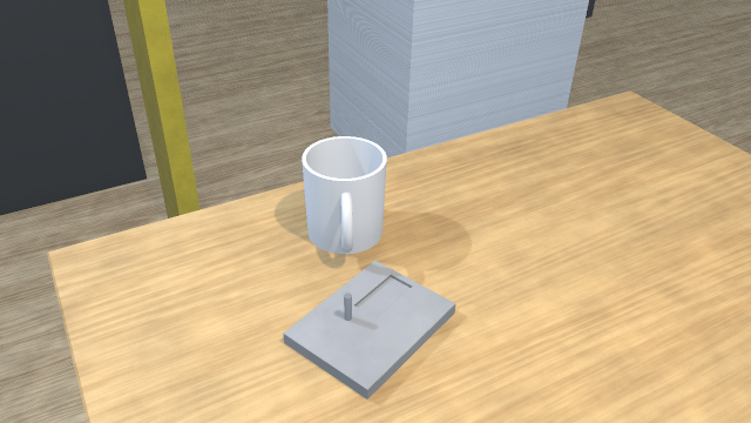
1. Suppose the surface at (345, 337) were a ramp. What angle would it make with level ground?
0°
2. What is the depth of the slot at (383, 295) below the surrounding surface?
0.003m
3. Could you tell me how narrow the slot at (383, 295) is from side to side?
0.024m
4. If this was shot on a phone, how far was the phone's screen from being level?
54°
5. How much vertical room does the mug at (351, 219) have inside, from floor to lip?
0.081m
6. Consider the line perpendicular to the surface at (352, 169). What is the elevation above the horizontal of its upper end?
1°
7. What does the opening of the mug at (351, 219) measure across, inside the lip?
0.070m
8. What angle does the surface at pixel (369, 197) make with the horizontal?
89°
